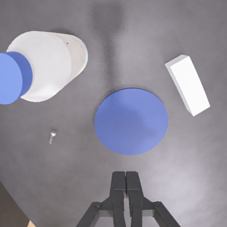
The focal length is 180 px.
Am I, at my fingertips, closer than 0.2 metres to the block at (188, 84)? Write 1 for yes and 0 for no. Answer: 1
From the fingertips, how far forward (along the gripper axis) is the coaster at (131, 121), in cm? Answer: about 9.5 centimetres
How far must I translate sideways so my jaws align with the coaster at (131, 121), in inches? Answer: right 0.5 inches
